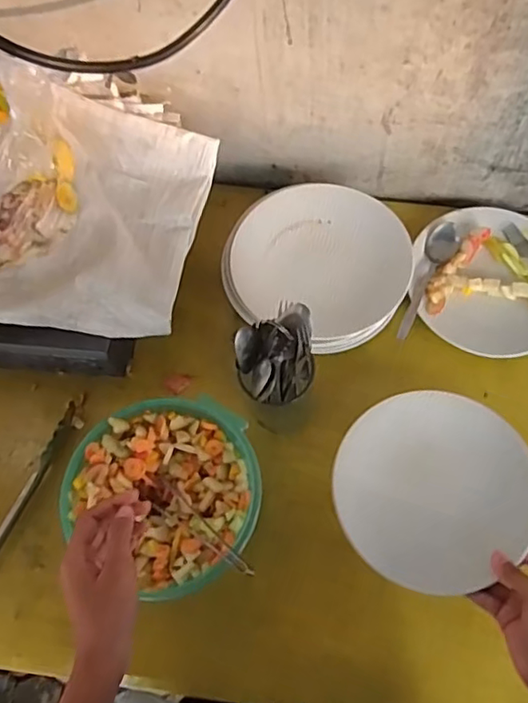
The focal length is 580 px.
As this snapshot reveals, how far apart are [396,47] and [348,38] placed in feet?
0.15

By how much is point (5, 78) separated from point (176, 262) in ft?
0.72

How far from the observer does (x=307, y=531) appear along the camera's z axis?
627 mm

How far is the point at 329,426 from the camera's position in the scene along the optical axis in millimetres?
665

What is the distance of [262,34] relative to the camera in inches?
22.37

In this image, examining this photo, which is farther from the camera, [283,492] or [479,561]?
[283,492]

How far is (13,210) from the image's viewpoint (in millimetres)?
561

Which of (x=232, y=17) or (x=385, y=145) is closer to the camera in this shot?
(x=232, y=17)

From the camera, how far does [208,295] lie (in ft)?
2.50

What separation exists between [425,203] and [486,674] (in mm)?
560

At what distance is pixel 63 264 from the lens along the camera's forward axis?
62.2 cm

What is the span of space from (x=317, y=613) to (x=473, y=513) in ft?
0.62

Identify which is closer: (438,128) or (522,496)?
(522,496)

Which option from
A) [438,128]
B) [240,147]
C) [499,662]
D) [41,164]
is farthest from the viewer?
[240,147]

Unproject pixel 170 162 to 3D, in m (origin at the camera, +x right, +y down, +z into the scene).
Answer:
(-0.102, -0.208, 0.651)

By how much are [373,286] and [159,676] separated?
1.479 ft

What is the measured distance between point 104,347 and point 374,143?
1.287 feet

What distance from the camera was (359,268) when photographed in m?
0.66

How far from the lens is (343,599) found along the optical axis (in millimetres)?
596

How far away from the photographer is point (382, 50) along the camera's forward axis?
0.56m

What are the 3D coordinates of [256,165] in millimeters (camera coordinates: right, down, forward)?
(-8, -240, 755)

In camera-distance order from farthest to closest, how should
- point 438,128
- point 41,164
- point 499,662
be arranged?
1. point 438,128
2. point 499,662
3. point 41,164

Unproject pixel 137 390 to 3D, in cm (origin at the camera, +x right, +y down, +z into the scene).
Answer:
(-15.0, 4.6, 71.3)
